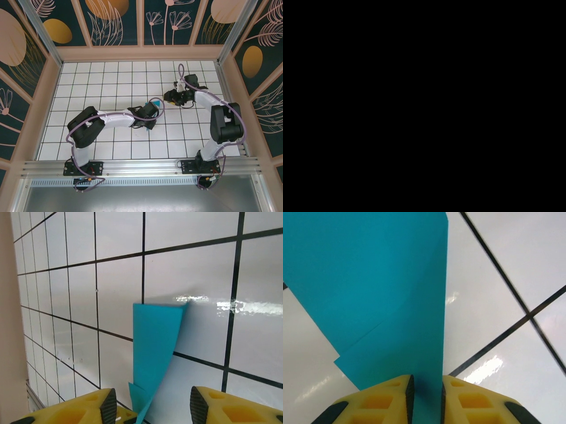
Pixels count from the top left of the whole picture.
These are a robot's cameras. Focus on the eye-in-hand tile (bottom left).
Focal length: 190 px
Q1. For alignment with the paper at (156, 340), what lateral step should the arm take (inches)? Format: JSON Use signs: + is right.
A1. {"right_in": 0.2}

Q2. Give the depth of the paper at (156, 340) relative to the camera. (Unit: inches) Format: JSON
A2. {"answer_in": 8.0}

